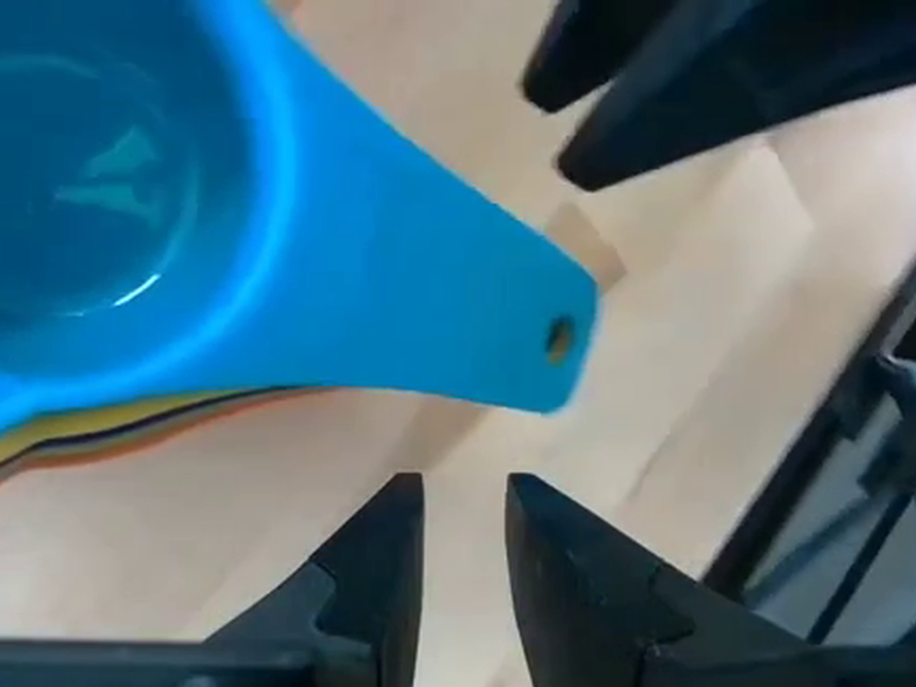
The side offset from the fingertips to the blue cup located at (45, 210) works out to 2.8 inches left.
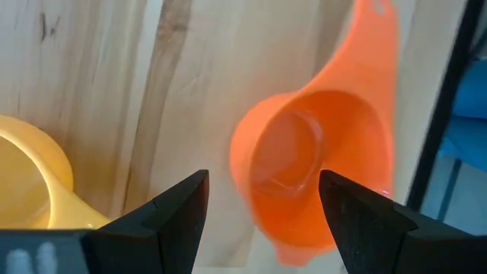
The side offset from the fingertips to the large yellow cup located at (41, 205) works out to 4.7 inches left.
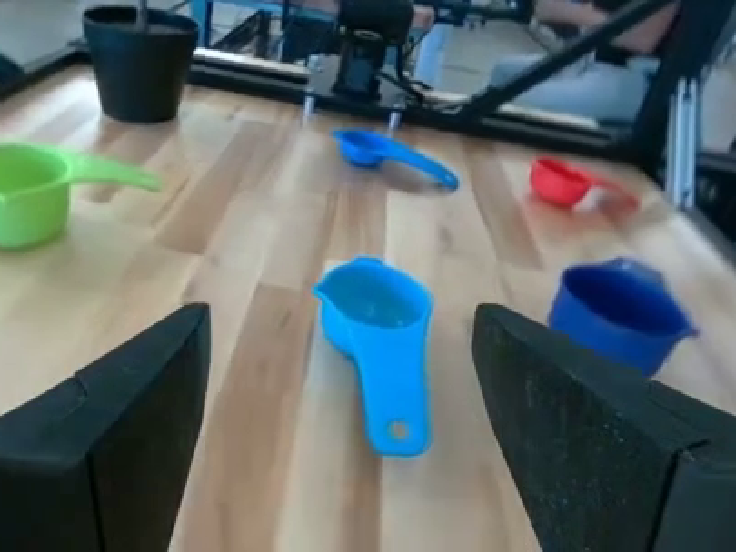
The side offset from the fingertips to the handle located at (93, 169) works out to 6.0 inches left.
